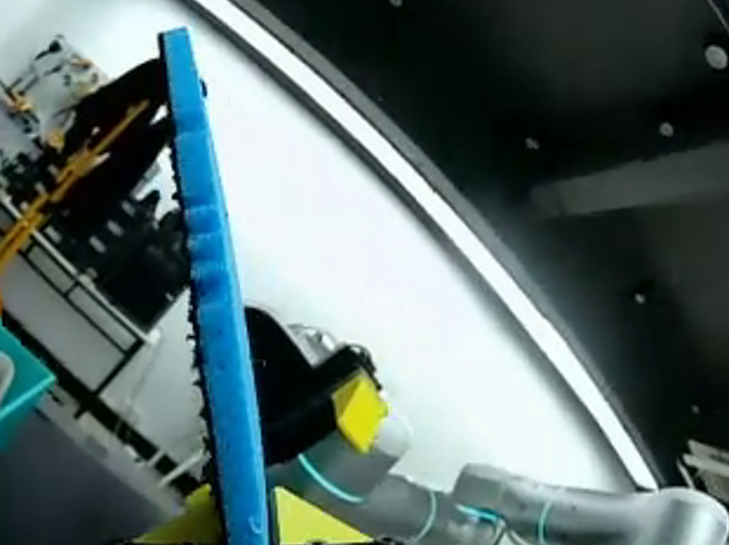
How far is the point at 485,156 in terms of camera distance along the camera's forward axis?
3.341m

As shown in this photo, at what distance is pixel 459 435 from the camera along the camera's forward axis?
358.2cm

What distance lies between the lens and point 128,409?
2.824 meters

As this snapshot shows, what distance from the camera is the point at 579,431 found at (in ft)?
13.224

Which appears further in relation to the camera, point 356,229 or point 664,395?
point 664,395

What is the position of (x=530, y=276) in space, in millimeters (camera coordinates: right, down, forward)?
(1181, 13, 3392)

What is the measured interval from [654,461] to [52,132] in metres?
5.542

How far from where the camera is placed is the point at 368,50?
122.54 inches

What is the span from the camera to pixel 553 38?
2402 millimetres

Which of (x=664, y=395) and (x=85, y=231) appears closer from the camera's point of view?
(x=85, y=231)

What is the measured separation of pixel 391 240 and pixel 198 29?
6.699ft

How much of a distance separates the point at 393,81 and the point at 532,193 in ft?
3.932

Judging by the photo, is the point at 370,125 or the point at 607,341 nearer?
the point at 370,125

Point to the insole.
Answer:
[212,313]

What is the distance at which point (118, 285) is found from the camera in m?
2.453

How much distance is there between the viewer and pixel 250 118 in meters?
3.180

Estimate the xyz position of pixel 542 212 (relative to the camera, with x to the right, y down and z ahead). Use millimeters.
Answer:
(1276, -428, 3376)

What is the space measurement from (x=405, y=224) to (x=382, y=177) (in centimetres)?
36.7
